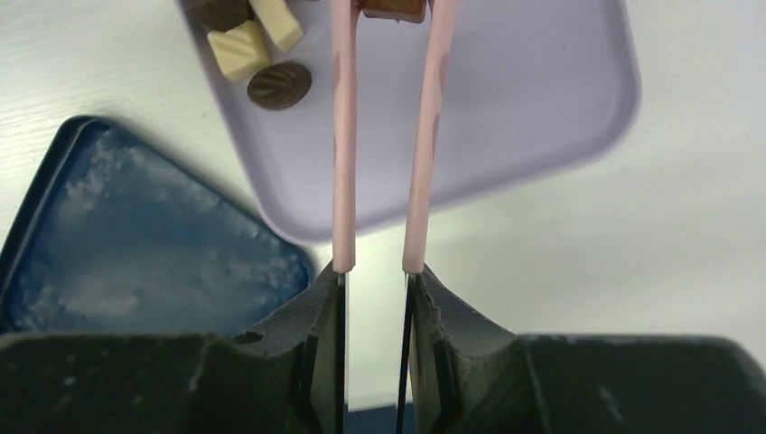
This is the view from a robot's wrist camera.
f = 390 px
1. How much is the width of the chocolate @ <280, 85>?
about 24 millimetres
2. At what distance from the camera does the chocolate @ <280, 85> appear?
about 215 millimetres
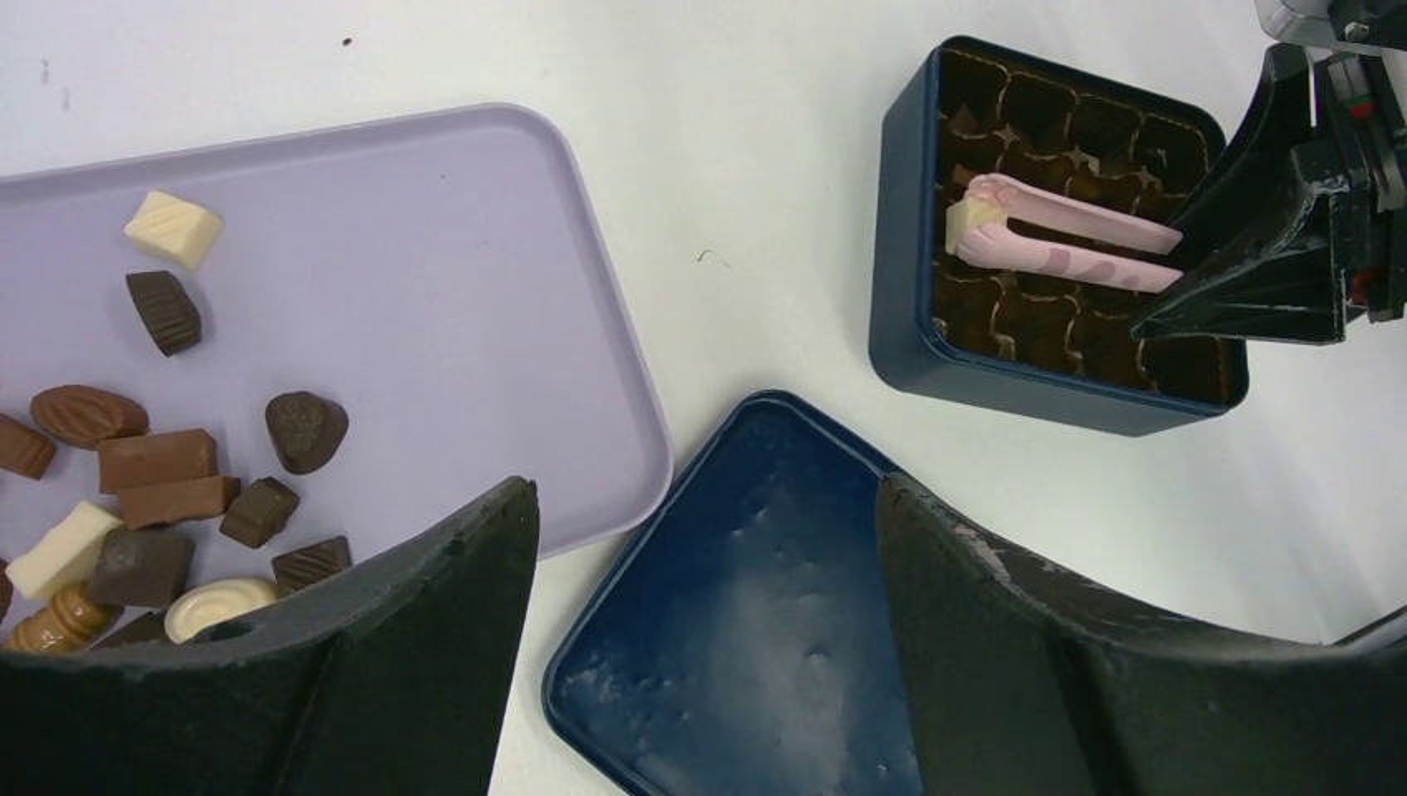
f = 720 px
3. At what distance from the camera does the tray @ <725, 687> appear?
about 318 millimetres
